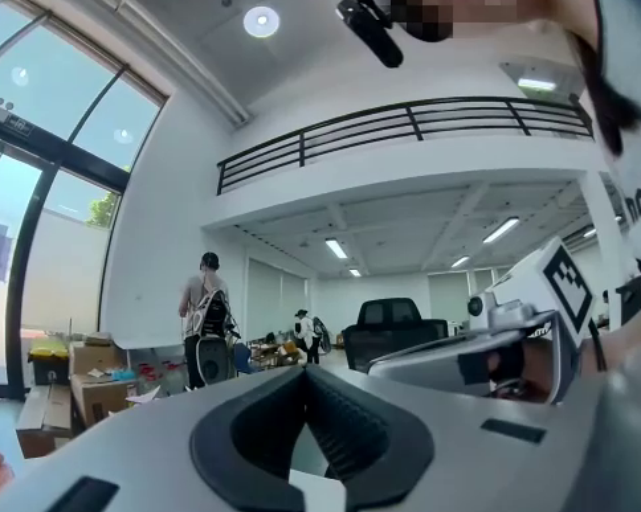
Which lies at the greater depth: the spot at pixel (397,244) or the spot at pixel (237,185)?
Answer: spot at pixel (397,244)
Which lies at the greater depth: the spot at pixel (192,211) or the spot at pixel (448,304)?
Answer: spot at pixel (448,304)
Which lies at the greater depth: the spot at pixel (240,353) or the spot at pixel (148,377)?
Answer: spot at pixel (240,353)
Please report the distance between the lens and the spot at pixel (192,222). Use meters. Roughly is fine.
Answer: 2.5
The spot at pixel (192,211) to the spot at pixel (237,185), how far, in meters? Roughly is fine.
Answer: 0.8
